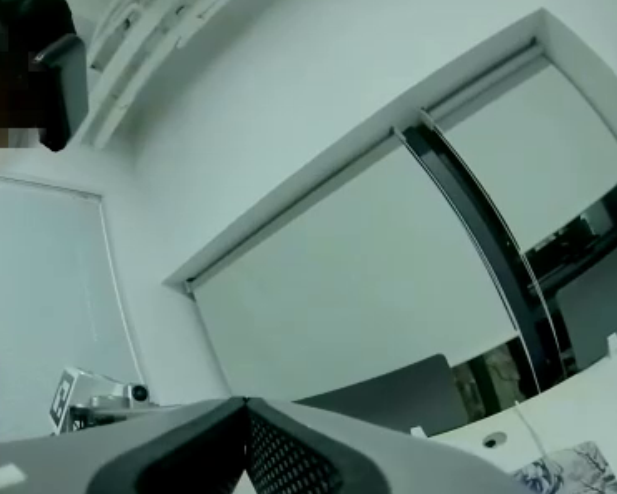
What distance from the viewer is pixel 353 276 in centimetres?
99.8

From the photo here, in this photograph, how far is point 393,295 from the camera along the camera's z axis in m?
0.93

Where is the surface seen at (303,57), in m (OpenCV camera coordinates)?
(0.012, -0.917, 1.095)

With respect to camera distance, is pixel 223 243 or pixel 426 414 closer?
pixel 426 414

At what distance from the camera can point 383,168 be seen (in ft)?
3.34

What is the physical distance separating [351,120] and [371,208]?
349 mm

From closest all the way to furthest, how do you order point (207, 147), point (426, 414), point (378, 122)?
point (426, 414)
point (378, 122)
point (207, 147)

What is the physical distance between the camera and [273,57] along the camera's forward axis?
117.4 centimetres

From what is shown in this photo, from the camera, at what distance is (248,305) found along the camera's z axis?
1.16 m

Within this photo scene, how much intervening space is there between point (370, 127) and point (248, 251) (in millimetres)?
770

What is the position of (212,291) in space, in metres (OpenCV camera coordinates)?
(-0.518, 0.240, 1.271)

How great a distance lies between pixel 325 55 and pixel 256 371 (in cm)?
150.8

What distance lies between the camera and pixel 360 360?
923mm

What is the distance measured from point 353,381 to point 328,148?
909 millimetres

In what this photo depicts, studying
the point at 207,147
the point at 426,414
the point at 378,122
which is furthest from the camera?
the point at 207,147

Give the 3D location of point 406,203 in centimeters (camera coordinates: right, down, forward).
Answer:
(37.5, -16.6, 96.2)

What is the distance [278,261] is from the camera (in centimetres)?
113.9

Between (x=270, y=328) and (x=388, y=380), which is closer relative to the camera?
(x=388, y=380)

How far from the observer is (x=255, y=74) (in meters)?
1.21

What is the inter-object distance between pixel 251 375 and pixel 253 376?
0.45 inches

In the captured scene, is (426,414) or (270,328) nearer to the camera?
(426,414)

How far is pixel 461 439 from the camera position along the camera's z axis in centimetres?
54.5

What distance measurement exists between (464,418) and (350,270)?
2.110 ft
